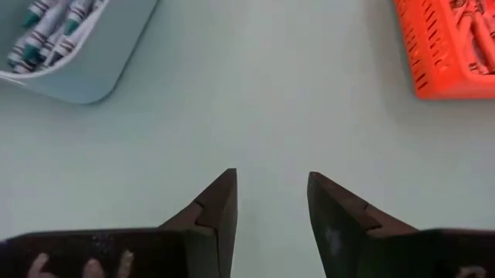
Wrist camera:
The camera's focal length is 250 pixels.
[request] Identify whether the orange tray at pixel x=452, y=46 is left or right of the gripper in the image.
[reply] Measured against the claw, the orange tray at pixel x=452, y=46 lies right.
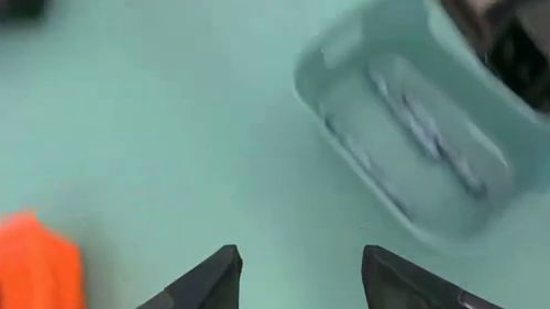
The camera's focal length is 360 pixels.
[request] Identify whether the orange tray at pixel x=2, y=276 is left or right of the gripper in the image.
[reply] Measured against the claw, the orange tray at pixel x=2, y=276 lies left.
